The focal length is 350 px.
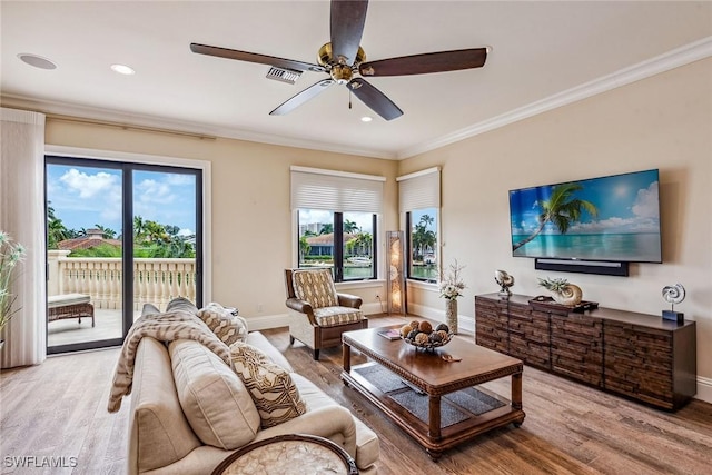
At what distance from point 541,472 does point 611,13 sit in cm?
285

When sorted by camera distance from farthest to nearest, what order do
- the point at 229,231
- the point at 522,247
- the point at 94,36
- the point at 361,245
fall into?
1. the point at 361,245
2. the point at 229,231
3. the point at 522,247
4. the point at 94,36

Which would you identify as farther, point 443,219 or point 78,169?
point 443,219

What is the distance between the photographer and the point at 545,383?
306 cm

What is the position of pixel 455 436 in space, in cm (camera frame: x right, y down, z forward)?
(61, 122, 211)

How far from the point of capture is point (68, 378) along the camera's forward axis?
3.19m

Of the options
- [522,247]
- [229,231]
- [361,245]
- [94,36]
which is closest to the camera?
[94,36]

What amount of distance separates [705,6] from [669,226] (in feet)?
5.17

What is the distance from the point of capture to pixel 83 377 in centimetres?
322

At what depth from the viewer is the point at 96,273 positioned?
4023 mm

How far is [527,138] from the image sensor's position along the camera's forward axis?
12.9ft

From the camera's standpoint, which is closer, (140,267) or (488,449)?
(488,449)

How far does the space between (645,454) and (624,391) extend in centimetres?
76

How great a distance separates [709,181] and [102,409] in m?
4.96

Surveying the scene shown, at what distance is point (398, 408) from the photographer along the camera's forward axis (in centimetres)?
241

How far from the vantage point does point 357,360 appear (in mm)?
3619

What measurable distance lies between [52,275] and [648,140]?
610cm

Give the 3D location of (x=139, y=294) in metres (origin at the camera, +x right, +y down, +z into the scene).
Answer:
(-2.63, 0.69, 4.20)

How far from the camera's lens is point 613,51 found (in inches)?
107

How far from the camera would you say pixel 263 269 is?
4863 millimetres

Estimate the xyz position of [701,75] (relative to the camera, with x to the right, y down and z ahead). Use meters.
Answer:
(2.68, -1.26, 2.68)

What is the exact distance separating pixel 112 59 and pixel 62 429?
110 inches

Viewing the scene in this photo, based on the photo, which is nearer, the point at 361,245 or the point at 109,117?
the point at 109,117
